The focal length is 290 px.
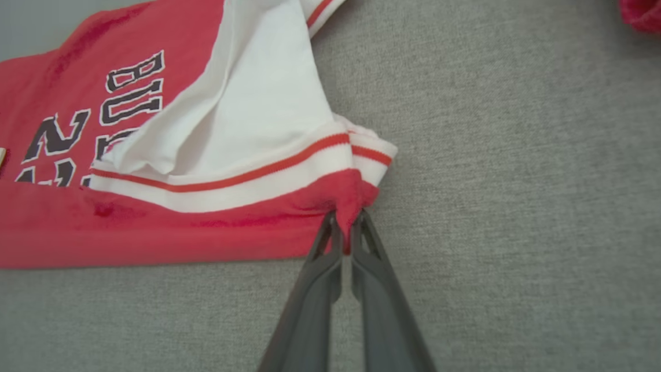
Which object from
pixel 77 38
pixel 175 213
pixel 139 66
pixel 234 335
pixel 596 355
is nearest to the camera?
pixel 596 355

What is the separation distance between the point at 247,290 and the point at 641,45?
199 millimetres

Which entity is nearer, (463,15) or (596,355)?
(596,355)

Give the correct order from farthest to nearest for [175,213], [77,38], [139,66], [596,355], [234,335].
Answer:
[77,38], [139,66], [175,213], [234,335], [596,355]

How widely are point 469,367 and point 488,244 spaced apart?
0.143 feet

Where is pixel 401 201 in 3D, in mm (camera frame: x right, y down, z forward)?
(30, 7, 120)

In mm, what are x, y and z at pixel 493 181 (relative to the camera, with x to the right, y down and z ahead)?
(65, -2, 111)

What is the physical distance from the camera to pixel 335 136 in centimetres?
10.7

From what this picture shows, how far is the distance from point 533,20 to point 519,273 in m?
0.12

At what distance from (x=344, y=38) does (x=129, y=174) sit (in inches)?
5.56

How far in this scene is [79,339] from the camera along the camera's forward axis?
155 millimetres

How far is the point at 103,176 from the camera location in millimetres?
160

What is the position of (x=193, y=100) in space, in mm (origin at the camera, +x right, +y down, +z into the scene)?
(-70, -44, 146)

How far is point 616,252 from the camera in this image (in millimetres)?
91

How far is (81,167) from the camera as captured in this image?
19.4 cm

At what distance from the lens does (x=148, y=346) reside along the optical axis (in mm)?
139

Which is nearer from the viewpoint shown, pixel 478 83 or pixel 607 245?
pixel 607 245

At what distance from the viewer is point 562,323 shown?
0.296ft

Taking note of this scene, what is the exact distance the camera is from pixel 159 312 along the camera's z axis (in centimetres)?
14.2

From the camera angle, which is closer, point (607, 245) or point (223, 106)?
point (607, 245)

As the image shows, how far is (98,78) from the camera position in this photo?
0.23 m

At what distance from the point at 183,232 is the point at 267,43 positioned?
0.10 meters

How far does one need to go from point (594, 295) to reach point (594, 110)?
0.232 feet
